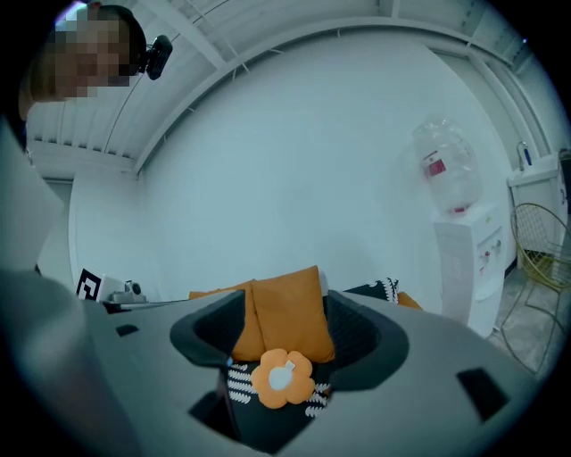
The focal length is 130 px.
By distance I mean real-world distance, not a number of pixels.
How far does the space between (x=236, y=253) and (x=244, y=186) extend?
44.7cm

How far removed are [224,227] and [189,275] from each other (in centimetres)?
64.5

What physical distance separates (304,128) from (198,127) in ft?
3.52

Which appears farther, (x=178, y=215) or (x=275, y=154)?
(x=178, y=215)

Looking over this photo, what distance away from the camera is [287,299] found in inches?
24.45

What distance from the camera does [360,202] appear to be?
64.9cm

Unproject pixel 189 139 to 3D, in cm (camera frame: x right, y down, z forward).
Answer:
(-94.7, -88.0, 105.4)

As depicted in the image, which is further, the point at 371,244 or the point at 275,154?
the point at 275,154

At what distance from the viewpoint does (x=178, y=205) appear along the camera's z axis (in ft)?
3.59

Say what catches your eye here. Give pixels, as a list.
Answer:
- flower pillow (282, 378)

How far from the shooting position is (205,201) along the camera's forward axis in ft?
3.19

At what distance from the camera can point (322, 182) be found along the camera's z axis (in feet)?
2.32

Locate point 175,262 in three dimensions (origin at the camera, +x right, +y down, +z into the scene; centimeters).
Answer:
(-110.1, 35.9, 113.4)

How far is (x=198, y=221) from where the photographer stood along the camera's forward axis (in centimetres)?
100.3

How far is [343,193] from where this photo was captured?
675 mm

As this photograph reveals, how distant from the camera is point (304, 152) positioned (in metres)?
0.73

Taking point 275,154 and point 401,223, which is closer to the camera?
point 401,223

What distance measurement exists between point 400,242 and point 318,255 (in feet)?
1.48
